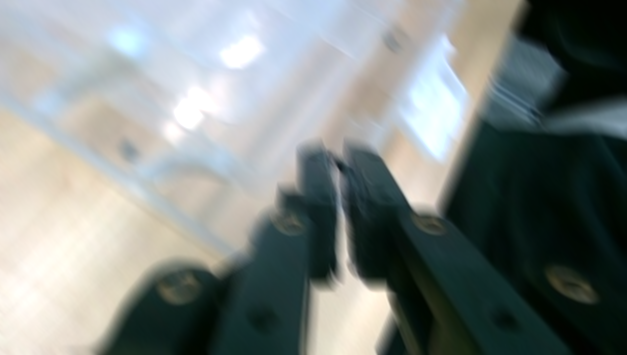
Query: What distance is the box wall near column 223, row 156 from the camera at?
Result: About 10.2 inches.
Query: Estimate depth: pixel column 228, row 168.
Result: About 10.0 inches.
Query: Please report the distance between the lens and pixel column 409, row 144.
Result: About 11.8 inches.
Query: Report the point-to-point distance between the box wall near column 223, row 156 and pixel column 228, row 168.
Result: About 0.5 inches.
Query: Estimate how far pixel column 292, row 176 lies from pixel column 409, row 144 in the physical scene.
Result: About 4.6 inches.
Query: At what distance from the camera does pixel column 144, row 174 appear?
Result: About 9.5 inches.
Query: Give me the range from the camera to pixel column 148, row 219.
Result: About 9.1 inches.
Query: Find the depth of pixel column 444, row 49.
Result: About 8.2 inches.
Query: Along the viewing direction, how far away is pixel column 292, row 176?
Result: About 10.4 inches.
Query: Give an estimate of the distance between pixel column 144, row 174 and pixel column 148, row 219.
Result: About 1.4 inches.
